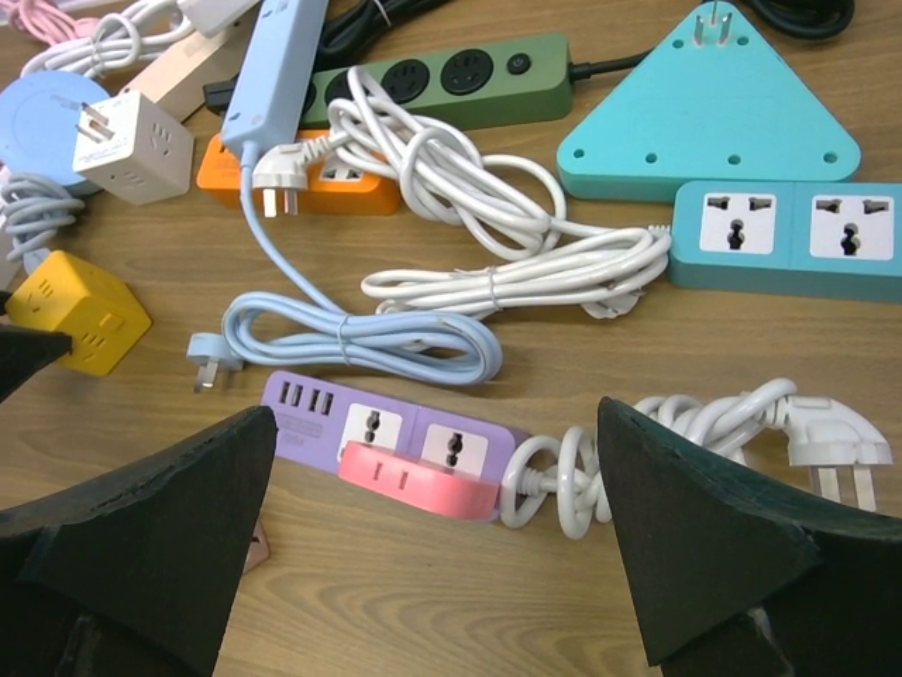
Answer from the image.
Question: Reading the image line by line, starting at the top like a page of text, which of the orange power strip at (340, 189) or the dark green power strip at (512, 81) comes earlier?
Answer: The dark green power strip

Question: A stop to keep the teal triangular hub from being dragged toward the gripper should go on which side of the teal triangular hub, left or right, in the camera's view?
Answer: Left

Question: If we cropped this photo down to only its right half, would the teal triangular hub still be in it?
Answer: Yes

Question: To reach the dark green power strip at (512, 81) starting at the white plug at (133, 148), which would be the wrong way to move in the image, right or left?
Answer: Left

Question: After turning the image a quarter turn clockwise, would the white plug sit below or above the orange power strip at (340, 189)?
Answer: Above

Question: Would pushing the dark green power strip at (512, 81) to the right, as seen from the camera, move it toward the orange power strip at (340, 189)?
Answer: No

